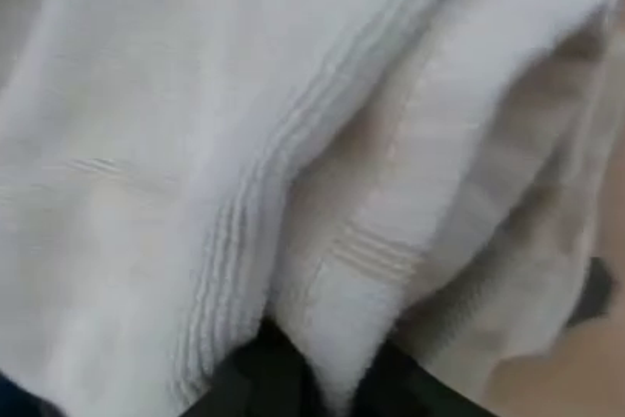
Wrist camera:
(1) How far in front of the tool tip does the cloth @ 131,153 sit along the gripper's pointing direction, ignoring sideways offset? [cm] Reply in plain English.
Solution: The gripper's remaining advance to be level with the cloth @ 131,153 is 2 centimetres.
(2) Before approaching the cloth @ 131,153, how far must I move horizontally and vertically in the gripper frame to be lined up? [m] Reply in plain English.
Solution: The in-plane displacement from the gripper axis to the cloth @ 131,153 amounts to 0.04 metres left and 0.03 metres up.
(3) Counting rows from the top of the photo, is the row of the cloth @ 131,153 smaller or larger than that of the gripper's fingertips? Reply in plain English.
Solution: The row number is smaller for the cloth @ 131,153.
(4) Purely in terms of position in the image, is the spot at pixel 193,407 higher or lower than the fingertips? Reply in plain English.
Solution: In the image, the spot at pixel 193,407 appears lower than the fingertips.
